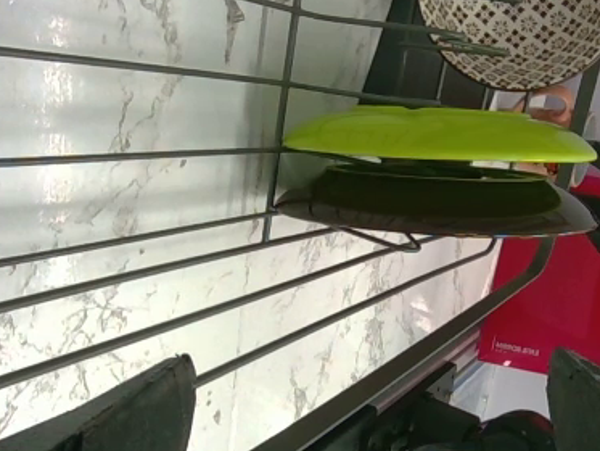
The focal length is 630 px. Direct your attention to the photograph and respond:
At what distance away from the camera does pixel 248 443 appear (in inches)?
15.37

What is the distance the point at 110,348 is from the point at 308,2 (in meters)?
0.19

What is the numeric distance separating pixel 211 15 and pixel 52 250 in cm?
11.5

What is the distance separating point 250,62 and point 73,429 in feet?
0.76

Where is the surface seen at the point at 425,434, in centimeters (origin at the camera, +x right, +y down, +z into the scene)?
(11.8, 19.6, 57.2)

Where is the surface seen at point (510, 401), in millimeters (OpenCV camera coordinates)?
(299, 250, 853)

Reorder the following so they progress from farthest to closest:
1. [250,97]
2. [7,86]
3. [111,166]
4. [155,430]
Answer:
[250,97] > [111,166] > [7,86] > [155,430]

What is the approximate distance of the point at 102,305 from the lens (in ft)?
0.87

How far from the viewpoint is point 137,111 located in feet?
0.84

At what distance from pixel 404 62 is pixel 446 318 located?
31.1 cm

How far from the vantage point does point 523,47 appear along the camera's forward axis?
0.34 meters

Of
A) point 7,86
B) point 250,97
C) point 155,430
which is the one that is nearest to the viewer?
point 155,430

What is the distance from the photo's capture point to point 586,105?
391 mm

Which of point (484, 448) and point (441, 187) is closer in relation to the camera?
point (441, 187)

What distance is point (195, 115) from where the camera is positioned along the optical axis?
281 millimetres

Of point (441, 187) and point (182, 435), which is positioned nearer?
point (182, 435)

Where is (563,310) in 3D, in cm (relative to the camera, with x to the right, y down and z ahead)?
(31.6, 10.0, 72.1)

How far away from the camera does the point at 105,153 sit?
9.80 inches

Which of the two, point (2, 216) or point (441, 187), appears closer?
point (2, 216)

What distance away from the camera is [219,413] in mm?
351

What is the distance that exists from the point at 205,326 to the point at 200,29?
0.14 meters

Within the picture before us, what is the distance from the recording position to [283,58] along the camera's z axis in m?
0.32

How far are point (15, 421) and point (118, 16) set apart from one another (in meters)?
0.15
